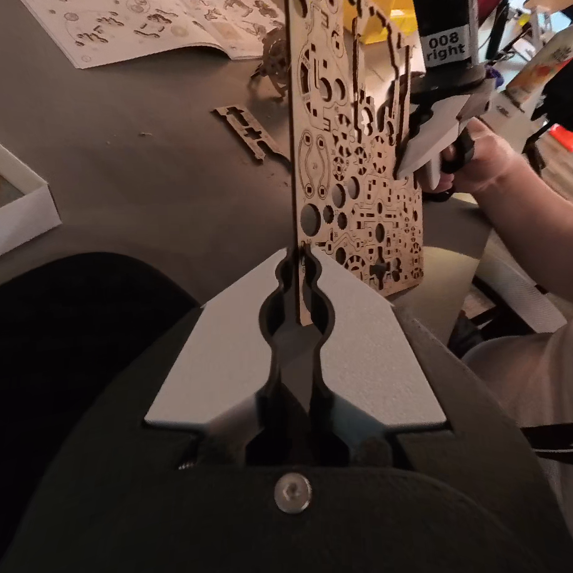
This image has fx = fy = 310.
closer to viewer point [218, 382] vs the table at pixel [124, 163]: Point [218, 382]
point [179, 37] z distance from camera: 0.280 meters
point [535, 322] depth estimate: 0.481 meters
